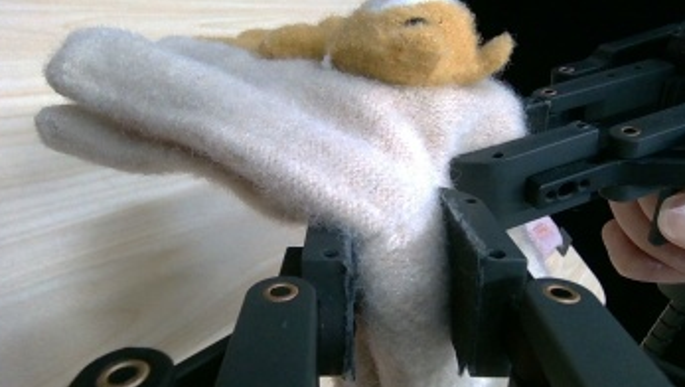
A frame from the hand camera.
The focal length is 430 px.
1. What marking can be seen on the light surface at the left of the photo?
It has a soft, streaky wood grain pattern.
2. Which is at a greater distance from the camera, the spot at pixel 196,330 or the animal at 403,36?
the spot at pixel 196,330
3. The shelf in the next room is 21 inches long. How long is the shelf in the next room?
The shelf in the next room is 21 inches long.
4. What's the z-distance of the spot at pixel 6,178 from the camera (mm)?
roughly 207 mm
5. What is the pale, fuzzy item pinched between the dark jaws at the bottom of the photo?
A knitted glove or mitten
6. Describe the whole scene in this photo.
Black mechanical grippers are holding a pale, fuzzy knitted item with a fuzzy tan decoration on top, above a light wood-look surface. Part of a person's hand is visible at the right edge, against a dark background.
